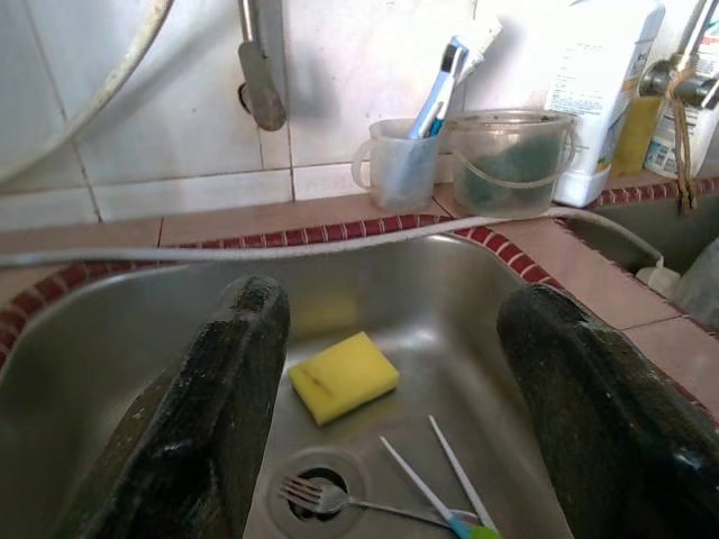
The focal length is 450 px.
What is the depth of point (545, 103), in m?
0.513
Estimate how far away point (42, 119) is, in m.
0.377
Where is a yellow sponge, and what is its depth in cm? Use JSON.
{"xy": [343, 376], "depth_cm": 45.4}
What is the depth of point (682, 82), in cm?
50.9
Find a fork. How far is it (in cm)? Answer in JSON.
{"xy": [327, 496], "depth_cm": 38.5}
